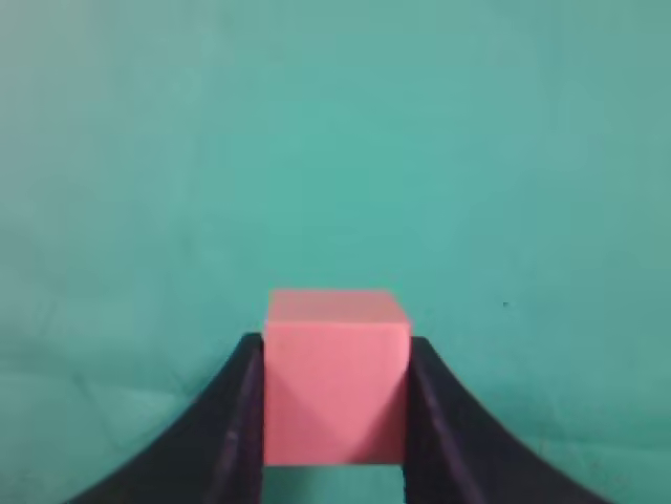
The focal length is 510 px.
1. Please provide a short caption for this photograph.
Pink block between dark gripper fingers
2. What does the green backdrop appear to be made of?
Fabric or a similar flexible sheet
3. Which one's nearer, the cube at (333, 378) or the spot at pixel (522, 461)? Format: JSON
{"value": "spot at pixel (522, 461)"}
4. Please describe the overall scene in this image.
A pinkish-red block is positioned between two dark gripper fingers that extend from the lower edge of the view. Behind it is a largely plain teal-green surface with some faint creases and a small dark speck on the right. The image is somewhat blurry, and no other distinct objects are apparent.
